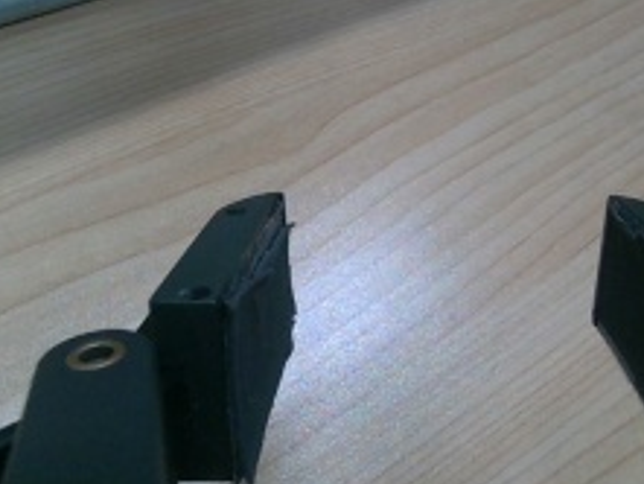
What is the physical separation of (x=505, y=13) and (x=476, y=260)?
0.346 feet

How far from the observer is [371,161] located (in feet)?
0.60

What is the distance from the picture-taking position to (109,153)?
17.4 centimetres

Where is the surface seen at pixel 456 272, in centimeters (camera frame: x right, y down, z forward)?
(3.6, 0.8, 16.7)

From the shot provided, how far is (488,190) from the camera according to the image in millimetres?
182

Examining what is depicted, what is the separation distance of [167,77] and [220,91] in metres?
0.01

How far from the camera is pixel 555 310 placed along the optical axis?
6.45 inches

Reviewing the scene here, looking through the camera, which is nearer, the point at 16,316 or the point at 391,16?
the point at 16,316

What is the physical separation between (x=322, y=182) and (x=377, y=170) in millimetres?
17

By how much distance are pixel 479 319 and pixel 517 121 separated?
0.07m

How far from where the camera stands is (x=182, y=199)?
16.9 cm

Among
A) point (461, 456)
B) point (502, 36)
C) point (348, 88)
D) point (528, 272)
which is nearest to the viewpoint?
point (461, 456)

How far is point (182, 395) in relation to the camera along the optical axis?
0.277ft

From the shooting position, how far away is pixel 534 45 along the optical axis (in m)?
0.22

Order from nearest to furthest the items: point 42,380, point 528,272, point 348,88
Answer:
point 42,380 → point 528,272 → point 348,88

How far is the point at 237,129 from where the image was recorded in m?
0.18

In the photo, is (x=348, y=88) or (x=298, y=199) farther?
(x=348, y=88)

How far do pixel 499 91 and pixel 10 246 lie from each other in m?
0.15

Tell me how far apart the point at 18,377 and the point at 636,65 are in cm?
21.5

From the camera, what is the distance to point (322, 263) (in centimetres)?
16.4

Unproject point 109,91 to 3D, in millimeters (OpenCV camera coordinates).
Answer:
(-58, -41, 184)

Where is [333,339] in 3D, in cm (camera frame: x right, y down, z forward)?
(0.3, 2.4, 15.4)

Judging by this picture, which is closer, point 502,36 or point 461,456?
point 461,456
